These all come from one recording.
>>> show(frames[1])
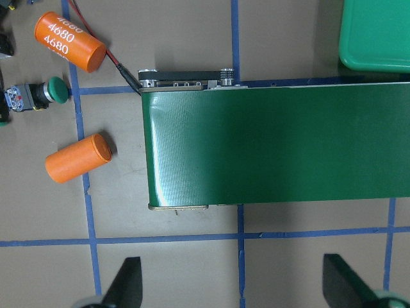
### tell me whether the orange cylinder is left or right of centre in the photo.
left

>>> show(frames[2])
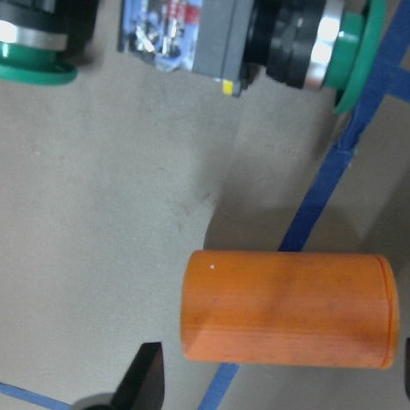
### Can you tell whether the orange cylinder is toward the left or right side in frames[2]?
right

